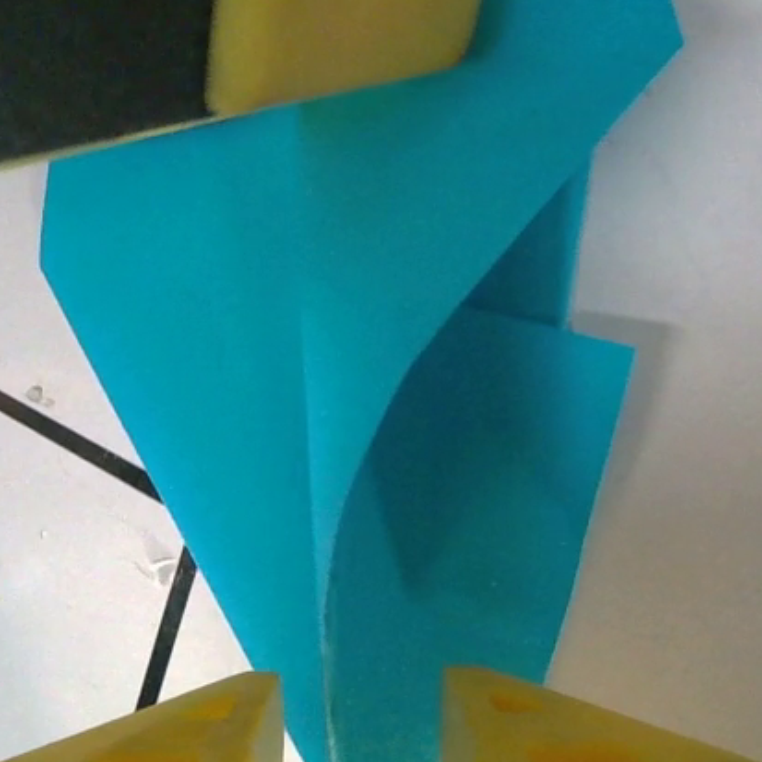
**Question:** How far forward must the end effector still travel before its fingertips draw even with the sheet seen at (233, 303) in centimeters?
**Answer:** ~4.5 centimeters

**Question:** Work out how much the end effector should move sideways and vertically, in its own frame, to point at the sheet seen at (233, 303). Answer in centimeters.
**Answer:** 2.0 centimeters left, 4.0 centimeters up

